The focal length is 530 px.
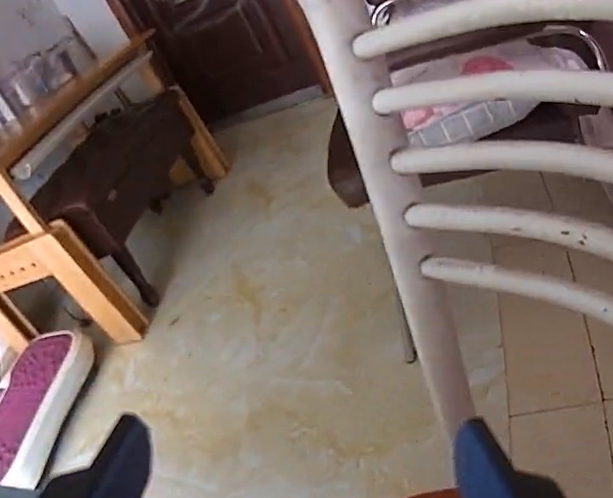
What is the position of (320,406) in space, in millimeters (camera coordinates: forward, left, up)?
(1122, -30, -344)

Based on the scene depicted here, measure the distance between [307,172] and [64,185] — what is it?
0.908 metres

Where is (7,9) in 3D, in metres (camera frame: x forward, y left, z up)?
(2.116, 1.457, 1.218)

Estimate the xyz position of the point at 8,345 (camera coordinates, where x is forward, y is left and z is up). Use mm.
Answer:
(1812, 1171, -356)

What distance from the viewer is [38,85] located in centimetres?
191.0

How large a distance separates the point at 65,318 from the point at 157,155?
731 millimetres

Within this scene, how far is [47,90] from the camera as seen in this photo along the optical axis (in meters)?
1.889

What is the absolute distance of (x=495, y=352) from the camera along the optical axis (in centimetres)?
103.2

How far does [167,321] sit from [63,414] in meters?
0.444

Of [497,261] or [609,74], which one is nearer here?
[609,74]

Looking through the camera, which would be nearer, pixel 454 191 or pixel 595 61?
pixel 595 61

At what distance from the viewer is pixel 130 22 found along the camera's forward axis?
2.506m

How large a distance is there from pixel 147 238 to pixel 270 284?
840 millimetres

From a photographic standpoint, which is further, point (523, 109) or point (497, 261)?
point (497, 261)

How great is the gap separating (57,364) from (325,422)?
91.3 cm

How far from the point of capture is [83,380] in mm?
1506

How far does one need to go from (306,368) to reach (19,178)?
0.989 metres

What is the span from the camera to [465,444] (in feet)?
0.344

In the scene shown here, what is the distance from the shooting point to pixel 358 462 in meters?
0.968

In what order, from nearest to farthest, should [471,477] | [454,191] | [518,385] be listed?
[471,477]
[518,385]
[454,191]

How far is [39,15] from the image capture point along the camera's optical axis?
7.629 ft

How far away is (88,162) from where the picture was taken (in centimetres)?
173.5

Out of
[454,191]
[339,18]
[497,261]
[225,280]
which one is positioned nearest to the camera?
[339,18]
